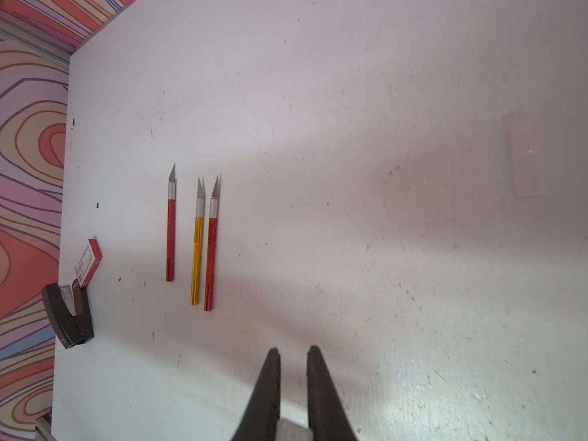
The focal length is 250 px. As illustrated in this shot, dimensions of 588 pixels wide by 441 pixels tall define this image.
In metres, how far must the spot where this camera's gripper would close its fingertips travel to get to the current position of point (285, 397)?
0.158

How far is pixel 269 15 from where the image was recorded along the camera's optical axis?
25.7 cm

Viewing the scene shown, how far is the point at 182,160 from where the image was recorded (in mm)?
315

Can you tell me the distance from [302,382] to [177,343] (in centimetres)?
28.5

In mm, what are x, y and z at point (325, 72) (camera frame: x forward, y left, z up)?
(222, -28, 125)

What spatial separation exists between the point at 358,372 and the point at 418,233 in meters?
0.111

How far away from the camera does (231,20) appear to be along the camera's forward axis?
286 mm

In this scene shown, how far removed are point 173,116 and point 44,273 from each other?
46.6 cm

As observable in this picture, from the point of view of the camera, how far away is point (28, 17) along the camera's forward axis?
47.3 cm

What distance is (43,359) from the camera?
51.3 centimetres

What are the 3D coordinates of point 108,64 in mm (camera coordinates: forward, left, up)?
(425, 317, 250)

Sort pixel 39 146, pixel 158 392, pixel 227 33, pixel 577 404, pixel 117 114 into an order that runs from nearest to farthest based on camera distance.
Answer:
pixel 577 404
pixel 227 33
pixel 158 392
pixel 117 114
pixel 39 146

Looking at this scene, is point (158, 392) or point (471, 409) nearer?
point (471, 409)

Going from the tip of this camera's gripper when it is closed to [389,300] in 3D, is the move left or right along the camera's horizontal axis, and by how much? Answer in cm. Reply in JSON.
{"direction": "right", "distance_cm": 7.0}

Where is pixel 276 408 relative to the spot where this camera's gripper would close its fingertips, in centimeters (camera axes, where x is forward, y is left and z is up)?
(-2.6, 0.6, 0.2)

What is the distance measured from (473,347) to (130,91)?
1.673ft

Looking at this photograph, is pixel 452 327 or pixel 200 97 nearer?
pixel 452 327

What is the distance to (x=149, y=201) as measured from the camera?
1.138 ft

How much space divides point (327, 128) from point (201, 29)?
0.227 metres

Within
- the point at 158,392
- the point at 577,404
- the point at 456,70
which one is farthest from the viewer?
the point at 158,392

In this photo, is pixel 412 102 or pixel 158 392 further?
pixel 158 392

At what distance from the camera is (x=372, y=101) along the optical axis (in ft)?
0.654

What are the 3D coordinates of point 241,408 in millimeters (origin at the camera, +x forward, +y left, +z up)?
(248, 53, -175)

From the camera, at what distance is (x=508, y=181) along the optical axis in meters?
0.153

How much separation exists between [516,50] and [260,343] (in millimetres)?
288

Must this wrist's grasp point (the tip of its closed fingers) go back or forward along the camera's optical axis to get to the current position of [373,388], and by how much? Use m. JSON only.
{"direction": "forward", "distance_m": 0.092}

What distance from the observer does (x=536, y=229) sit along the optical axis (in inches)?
5.73
